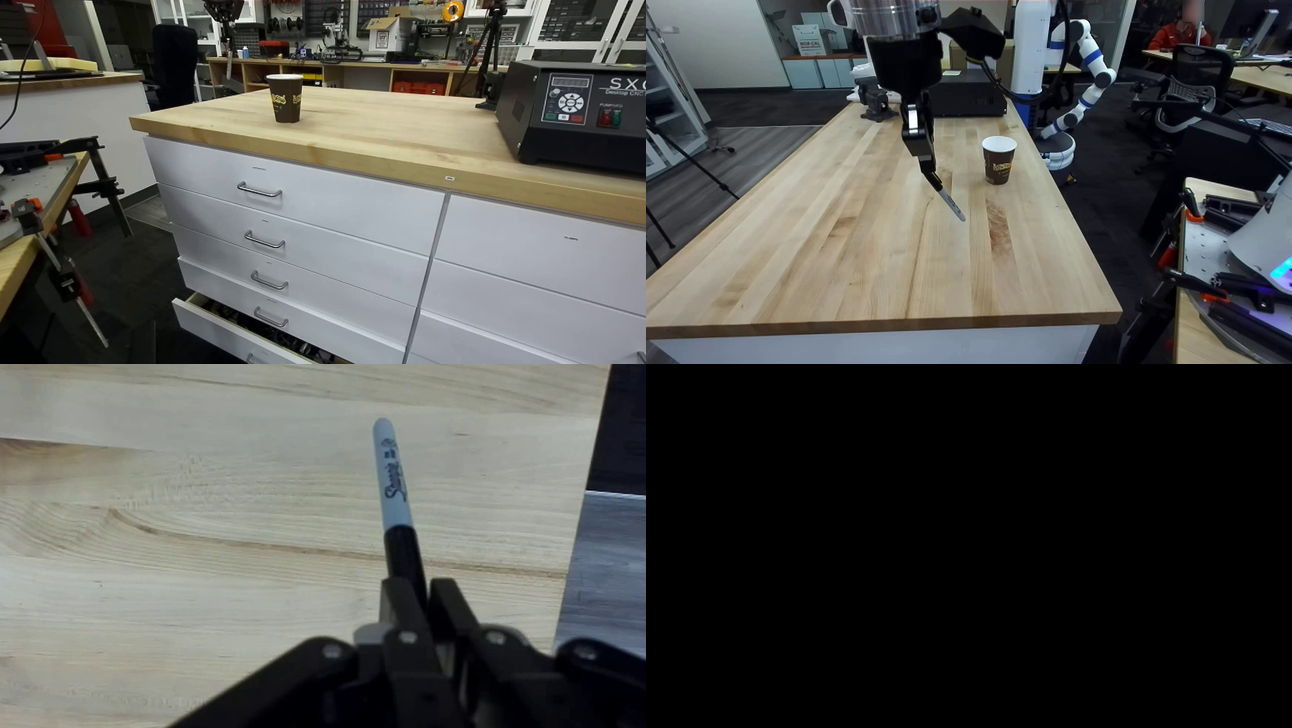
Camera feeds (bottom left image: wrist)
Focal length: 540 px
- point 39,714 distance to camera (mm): 440
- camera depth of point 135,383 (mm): 362
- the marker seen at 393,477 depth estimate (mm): 213
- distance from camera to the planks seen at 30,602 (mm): 413
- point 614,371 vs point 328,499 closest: point 328,499
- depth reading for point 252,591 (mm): 394
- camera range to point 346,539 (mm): 377
